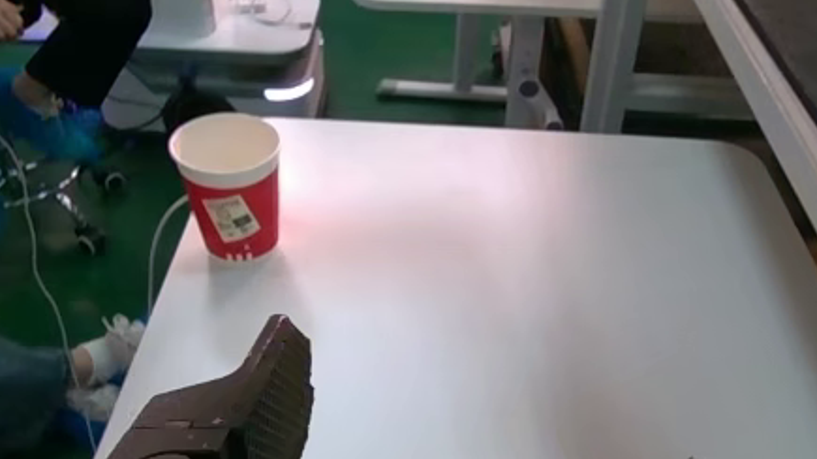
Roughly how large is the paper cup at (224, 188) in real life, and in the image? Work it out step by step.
Actual size ≈ 11.9 cm
Endpoints: (224, 113), (224, 258)
Apparent size = 258 − 113 = 145 px
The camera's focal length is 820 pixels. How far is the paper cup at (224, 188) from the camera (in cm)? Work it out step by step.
Distance = focal length × actual size ÷ apparent size = 820 × 11.9 ÷ 145 = 67.3 cm
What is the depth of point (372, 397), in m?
0.60
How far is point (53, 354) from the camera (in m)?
1.45
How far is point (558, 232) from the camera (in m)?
0.75
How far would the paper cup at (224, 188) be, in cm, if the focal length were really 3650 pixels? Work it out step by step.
Distance = focal length × actual size ÷ apparent size = 3650 × 11.9 ÷ 145 = 299.6 cm
